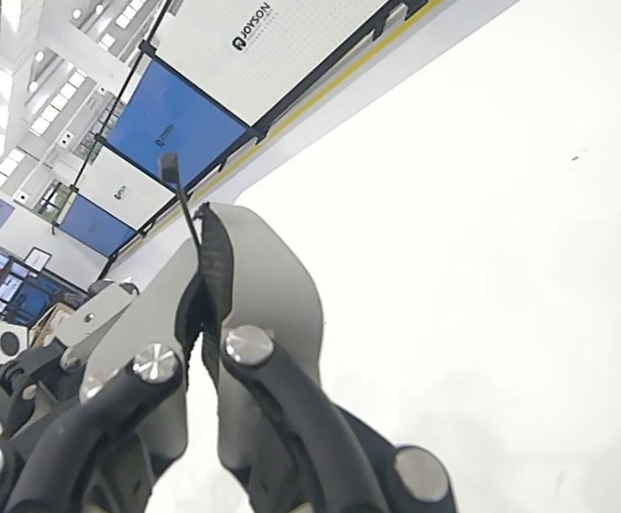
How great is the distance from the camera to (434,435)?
26.5 centimetres

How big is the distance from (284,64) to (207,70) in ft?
1.741

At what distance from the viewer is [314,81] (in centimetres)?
280.8

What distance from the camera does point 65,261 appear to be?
4283 mm

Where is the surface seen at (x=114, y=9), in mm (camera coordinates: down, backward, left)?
(-3386, -5637, 2635)

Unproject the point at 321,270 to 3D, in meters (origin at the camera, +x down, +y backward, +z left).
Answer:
(0.011, -0.445, -0.007)

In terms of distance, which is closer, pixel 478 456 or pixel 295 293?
pixel 295 293

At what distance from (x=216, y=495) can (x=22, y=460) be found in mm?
343

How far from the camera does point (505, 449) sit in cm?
23.6

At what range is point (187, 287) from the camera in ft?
0.342

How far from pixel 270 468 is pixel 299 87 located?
2977 mm

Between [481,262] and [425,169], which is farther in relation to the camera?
[425,169]

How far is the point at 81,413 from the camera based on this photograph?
0.071 metres

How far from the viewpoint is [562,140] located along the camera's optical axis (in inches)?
12.44

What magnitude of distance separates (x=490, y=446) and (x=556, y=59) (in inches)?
10.77

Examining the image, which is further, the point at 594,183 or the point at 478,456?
the point at 594,183

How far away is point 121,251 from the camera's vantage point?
4.779 meters

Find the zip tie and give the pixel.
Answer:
(177,191)
